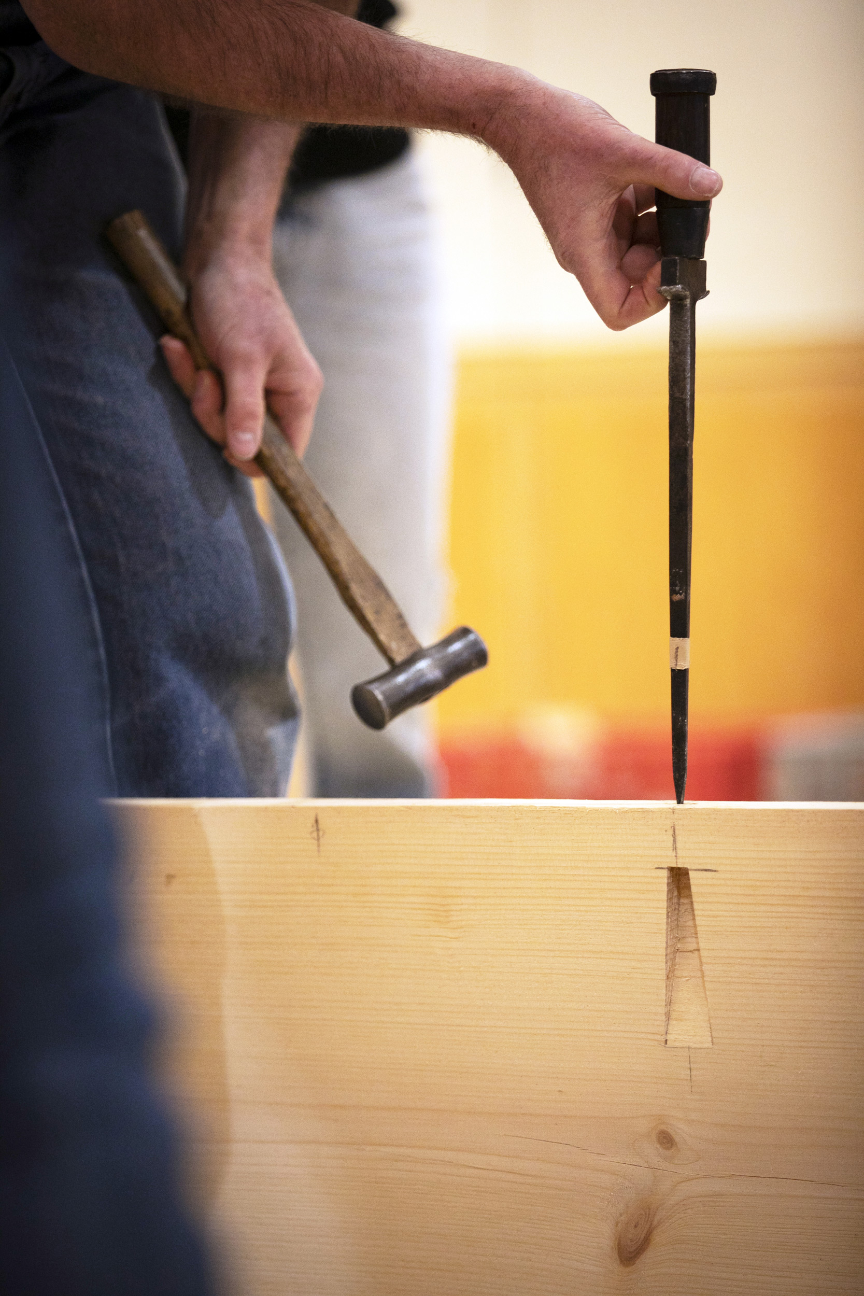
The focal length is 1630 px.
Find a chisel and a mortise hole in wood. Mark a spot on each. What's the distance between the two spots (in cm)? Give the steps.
Chisel: pixel (681, 353), depth ≈ 86.2 cm
Mortise hole in wood: pixel (684, 968), depth ≈ 80.6 cm
Offset in the image plane ≈ 31.5 cm
Depth offset = 86.2 − 80.6 = 5.6 cm
Total distance = √(offset in the image plane² + depth offset²) = √(31.5² + 5.6²) = 32.0 cm
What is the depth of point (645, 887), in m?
0.80
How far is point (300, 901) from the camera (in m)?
0.83
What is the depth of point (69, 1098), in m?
0.65
